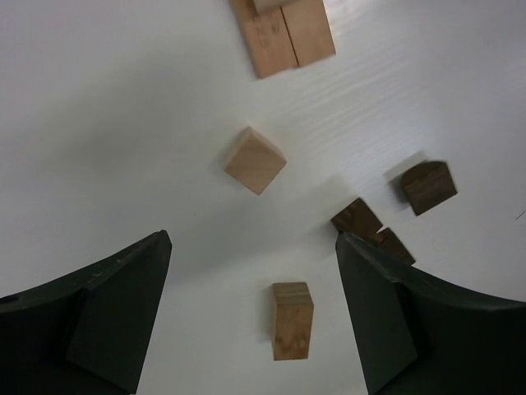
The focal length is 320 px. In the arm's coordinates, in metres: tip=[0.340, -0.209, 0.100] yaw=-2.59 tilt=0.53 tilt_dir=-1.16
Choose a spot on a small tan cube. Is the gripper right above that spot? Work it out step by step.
Small tan cube: pixel (255, 160)
Spot straight below the gripper: (246, 192)
Error right in the image ~ 0.006 m
Error up in the image ~ 0.021 m
Image right, in the arm's axes = (cos(yaw), sin(yaw)) = (cos(-2.59), sin(-2.59)) = (-0.852, -0.524)
Image up, in the arm's axes = (-sin(yaw), cos(yaw)) = (0.524, -0.852)
Move = error right * image right + error up * image up = 0.006 * (-0.852, -0.524) + 0.021 * (0.524, -0.852) = (0.006, -0.021) m
Goal = tip + move = (0.340, -0.209) + (0.006, -0.021) = (0.346, -0.230) m
Distance to move = sqrt(0.006**2 + (-0.021)**2) = 0.022 m
Lined up (within 0.02 m)? 0.022 >= 0.02, so no
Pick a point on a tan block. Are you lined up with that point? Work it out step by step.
Tan block: pixel (292, 300)
Spot straight below the gripper: (246, 192)
Error right in the image ~ 0.035 m
Error up in the image ~ -0.097 m
Image right, in the arm's axes = (cos(yaw), sin(yaw)) = (cos(-2.59), sin(-2.59)) = (-0.852, -0.524)
Image up, in the arm's axes = (-sin(yaw), cos(yaw)) = (0.524, -0.852)
Move = error right * image right + error up * image up = 0.035 * (-0.852, -0.524) + (-0.097) * (0.524, -0.852) = (-0.081, 0.064) m
Goal = tip + move = (0.340, -0.209) + (-0.081, 0.064) = (0.259, -0.145) m
Distance to move = sqrt((-0.081)**2 + 0.064**2) = 0.103 m
Lined up (within 0.02 m)? 0.103 >= 0.02, so no
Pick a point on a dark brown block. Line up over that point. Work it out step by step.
Dark brown block: pixel (428, 185)
Spot straight below the gripper: (246, 192)
Error right in the image ~ 0.135 m
Error up in the image ~ -0.004 m
Image right, in the arm's axes = (cos(yaw), sin(yaw)) = (cos(-2.59), sin(-2.59)) = (-0.852, -0.524)
Image up, in the arm's axes = (-sin(yaw), cos(yaw)) = (0.524, -0.852)
Move = error right * image right + error up * image up = 0.135 * (-0.852, -0.524) + (-0.004) * (0.524, -0.852) = (-0.117, -0.067) m
Goal = tip + move = (0.340, -0.209) + (-0.117, -0.067) = (0.223, -0.276) m
Distance to move = sqrt((-0.117)**2 + (-0.067)**2) = 0.135 m
Lined up to begin with (within 0.02 m)? 0.135 >= 0.02, so no
